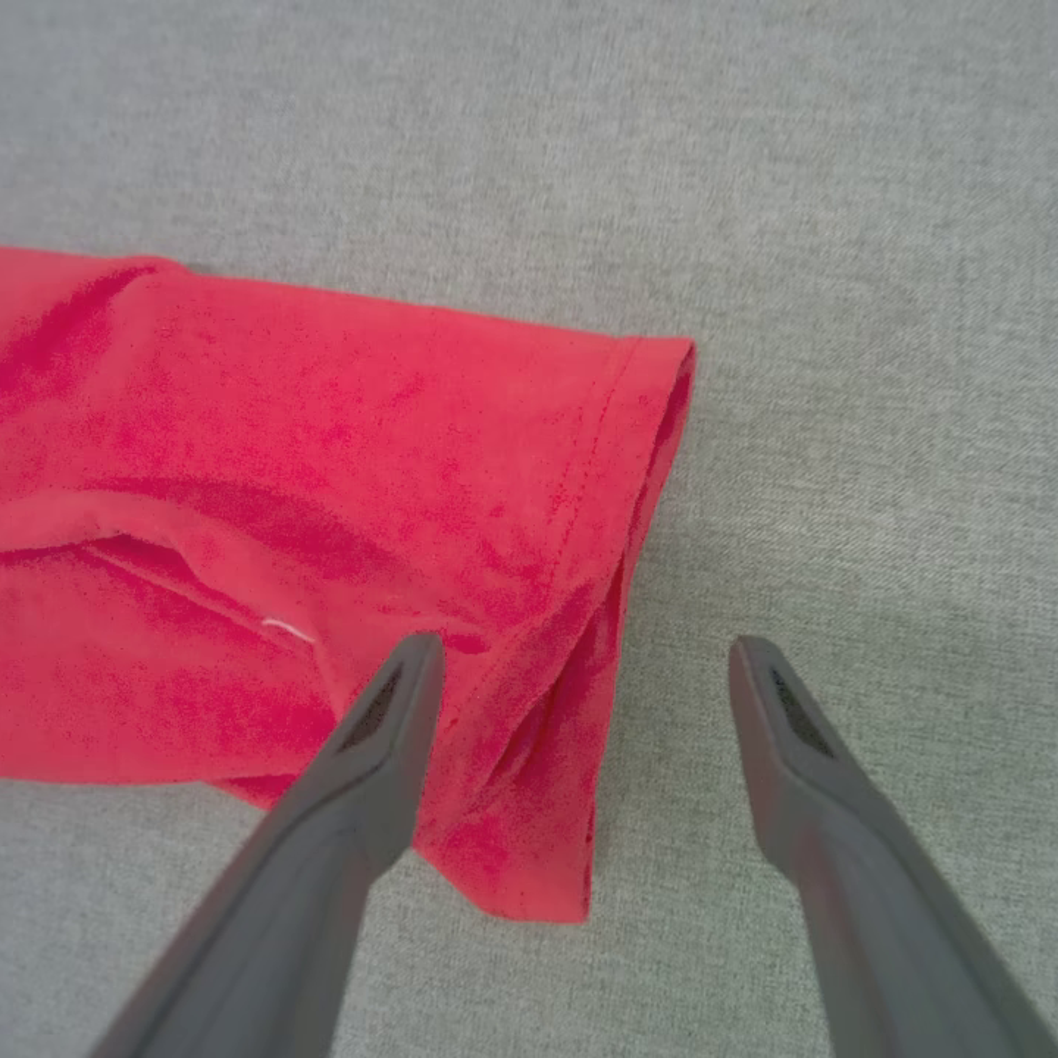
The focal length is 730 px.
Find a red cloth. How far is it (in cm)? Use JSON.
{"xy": [162, 468], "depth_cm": 17.9}
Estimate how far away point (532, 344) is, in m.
0.169
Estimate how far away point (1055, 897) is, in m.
0.151
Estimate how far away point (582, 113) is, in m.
0.195
